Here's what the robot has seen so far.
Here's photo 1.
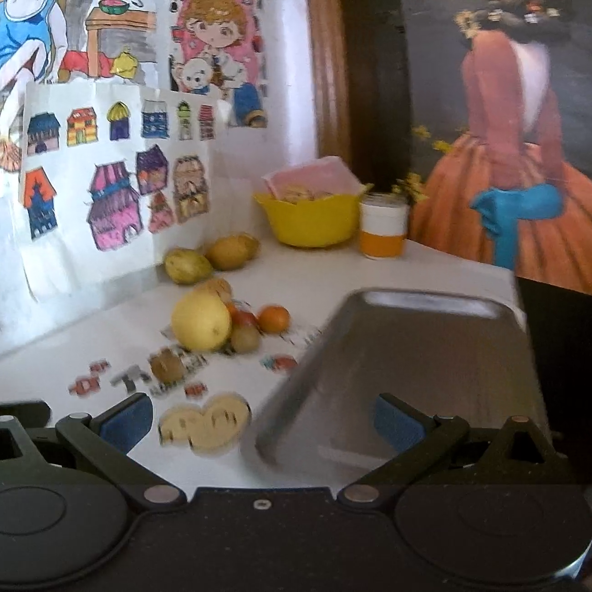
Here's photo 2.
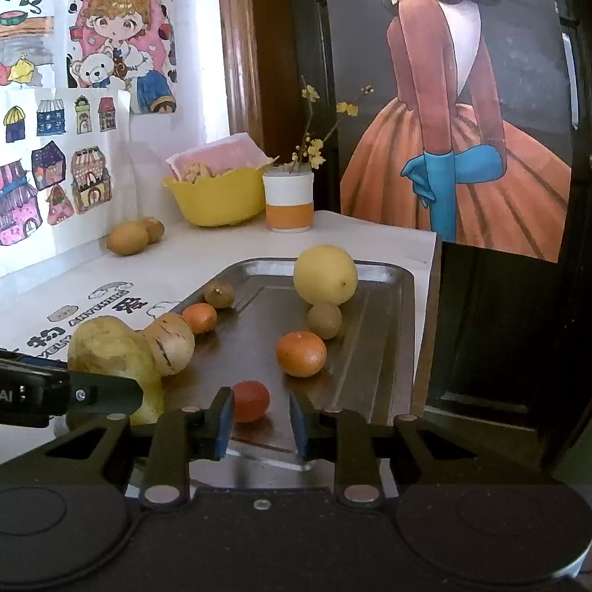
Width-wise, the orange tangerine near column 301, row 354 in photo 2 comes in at 3 centimetres.
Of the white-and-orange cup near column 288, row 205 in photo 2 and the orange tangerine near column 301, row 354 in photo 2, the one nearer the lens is the orange tangerine.
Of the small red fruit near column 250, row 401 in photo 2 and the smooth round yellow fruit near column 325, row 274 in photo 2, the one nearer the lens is the small red fruit.
